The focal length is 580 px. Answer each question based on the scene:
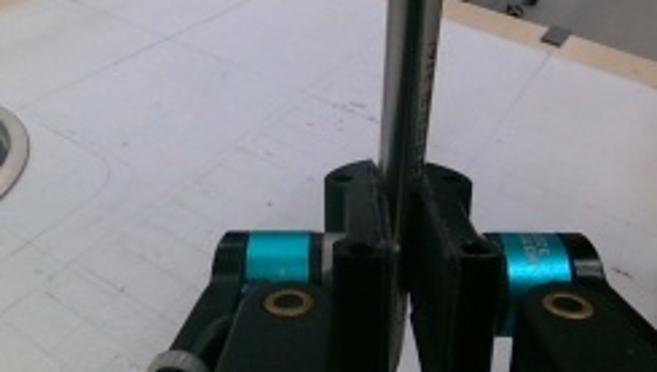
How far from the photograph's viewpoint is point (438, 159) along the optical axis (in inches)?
14.19

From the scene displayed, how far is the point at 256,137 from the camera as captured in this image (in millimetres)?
359

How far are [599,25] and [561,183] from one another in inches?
83.87

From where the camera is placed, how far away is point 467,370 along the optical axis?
0.260 ft

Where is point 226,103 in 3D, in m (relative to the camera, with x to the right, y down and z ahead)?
(-0.067, -0.055, 0.386)

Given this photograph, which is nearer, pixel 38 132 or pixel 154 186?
pixel 154 186

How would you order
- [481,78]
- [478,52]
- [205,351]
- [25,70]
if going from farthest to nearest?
1. [478,52]
2. [481,78]
3. [25,70]
4. [205,351]

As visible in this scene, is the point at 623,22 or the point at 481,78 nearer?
the point at 481,78

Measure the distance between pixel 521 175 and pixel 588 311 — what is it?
300 millimetres

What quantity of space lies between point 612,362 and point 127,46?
43.1 cm

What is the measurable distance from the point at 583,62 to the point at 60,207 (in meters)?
0.437

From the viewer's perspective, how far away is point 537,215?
0.327 m

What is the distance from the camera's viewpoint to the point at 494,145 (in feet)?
1.236

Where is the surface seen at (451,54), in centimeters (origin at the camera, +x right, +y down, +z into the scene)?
(10.1, -10.7, 47.4)

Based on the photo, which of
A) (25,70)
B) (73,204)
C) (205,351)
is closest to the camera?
(205,351)

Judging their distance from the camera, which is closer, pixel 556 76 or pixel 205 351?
pixel 205 351

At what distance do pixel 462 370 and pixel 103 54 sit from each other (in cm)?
40.4

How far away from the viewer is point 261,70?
424 millimetres

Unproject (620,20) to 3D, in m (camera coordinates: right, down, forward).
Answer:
(1.148, -0.653, 2.259)

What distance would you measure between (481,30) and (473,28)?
2.0cm

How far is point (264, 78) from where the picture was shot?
415 mm

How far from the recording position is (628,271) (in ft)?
0.983

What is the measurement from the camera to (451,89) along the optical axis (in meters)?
0.430
